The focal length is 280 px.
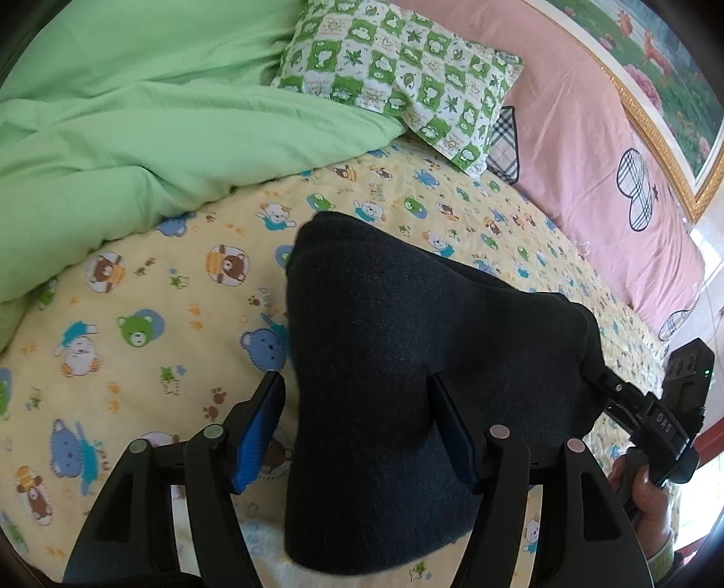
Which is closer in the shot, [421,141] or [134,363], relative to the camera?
[134,363]

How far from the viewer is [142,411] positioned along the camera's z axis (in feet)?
0.328

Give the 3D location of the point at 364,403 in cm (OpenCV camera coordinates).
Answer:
(0.3, 3.5, 9.3)

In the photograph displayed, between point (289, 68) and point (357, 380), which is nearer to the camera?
point (357, 380)

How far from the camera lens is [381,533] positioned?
0.070 meters

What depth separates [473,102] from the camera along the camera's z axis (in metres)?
0.311

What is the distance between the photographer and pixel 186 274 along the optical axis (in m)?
0.155

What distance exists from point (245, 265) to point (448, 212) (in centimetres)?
25.3

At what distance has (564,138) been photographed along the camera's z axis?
13.36 inches

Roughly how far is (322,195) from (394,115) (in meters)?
0.194

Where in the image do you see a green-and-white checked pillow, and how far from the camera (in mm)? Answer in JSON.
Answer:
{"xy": [398, 77], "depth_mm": 273}

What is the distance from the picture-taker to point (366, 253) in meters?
0.121

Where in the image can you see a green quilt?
(136,118)

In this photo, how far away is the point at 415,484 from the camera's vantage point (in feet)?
0.272

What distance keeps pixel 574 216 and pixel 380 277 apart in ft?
1.889

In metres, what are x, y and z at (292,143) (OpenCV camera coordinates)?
(-0.060, -0.149, 0.226)

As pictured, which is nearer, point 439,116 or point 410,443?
point 410,443

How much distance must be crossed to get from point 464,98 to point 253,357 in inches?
16.53

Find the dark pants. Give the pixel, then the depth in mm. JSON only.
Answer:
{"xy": [407, 344], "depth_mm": 108}

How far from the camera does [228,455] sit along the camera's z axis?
2.53 inches

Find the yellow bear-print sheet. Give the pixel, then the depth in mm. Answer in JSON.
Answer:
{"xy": [150, 344], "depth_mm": 121}

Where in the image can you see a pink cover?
(588, 149)
